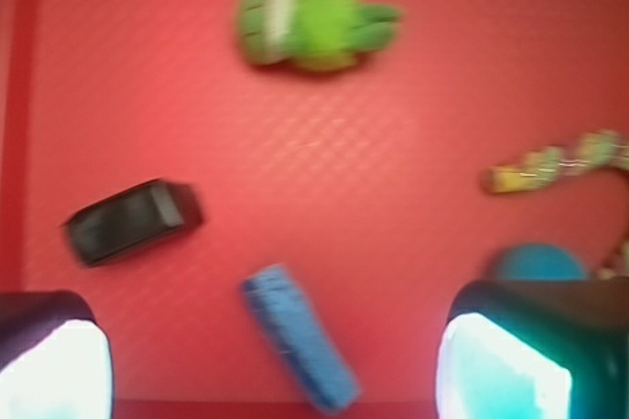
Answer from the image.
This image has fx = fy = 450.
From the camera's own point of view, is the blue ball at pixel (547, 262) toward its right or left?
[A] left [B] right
B
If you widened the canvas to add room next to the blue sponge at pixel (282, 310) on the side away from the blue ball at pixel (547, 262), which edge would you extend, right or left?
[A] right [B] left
B
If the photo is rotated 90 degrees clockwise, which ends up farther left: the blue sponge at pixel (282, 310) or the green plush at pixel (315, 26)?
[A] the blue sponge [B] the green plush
A
